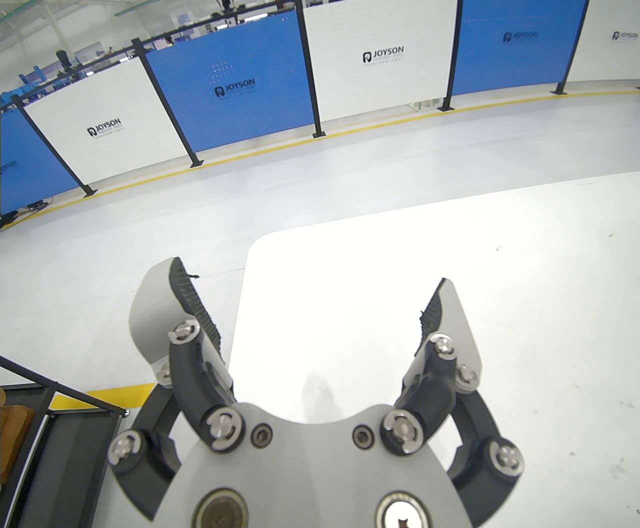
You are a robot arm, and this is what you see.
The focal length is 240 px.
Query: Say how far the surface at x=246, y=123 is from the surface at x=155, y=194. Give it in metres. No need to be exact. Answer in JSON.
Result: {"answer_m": 1.2}
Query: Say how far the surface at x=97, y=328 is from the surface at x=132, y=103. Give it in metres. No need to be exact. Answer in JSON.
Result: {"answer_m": 2.4}
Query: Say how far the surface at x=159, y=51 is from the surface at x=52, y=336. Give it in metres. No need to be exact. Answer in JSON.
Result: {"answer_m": 2.5}
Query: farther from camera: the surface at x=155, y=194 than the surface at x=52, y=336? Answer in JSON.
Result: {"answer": true}
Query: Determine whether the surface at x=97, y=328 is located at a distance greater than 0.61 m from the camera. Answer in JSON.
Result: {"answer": true}
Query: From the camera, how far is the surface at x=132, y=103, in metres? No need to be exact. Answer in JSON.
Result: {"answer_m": 2.4}
